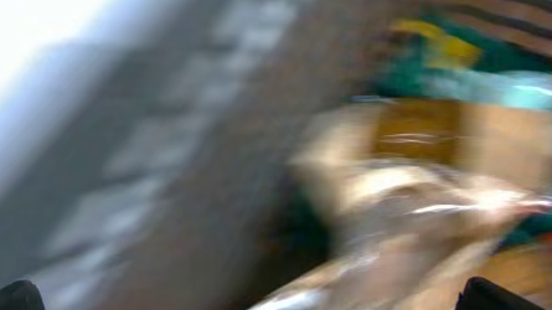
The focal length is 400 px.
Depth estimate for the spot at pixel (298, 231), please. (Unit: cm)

31.3 cm.

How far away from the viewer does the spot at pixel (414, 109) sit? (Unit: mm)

282 mm.

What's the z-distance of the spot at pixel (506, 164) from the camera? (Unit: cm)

25.6 cm.

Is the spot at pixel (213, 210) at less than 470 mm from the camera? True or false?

True.

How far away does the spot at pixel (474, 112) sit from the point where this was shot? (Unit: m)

0.267 m.

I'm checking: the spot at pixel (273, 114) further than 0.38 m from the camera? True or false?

False.

